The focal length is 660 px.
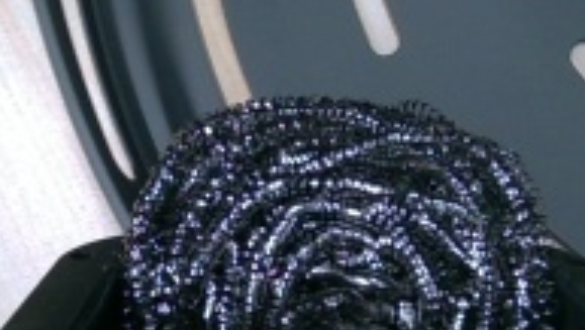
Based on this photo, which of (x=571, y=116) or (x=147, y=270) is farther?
(x=571, y=116)

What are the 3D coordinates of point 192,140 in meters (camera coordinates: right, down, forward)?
(-0.013, -0.003, 0.085)

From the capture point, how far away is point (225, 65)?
17.6cm

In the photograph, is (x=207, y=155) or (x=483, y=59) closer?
(x=207, y=155)

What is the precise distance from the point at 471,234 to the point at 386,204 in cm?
1.1

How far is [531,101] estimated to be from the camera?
170 millimetres

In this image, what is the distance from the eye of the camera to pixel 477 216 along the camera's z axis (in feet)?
0.265

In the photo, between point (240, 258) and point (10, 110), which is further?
point (10, 110)

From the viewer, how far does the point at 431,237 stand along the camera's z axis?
0.261 ft

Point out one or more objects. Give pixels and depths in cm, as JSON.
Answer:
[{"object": "round steel-wool scourer", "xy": [337, 313], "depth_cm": 7.8}]

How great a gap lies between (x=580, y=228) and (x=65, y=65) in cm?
14.0

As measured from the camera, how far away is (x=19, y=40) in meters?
0.181

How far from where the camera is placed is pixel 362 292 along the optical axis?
0.257 ft

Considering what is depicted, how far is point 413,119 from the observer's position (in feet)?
0.276

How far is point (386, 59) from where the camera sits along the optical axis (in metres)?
0.174

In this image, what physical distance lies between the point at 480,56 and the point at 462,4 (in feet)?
0.046

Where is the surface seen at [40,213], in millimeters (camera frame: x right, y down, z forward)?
(-69, 13, 176)
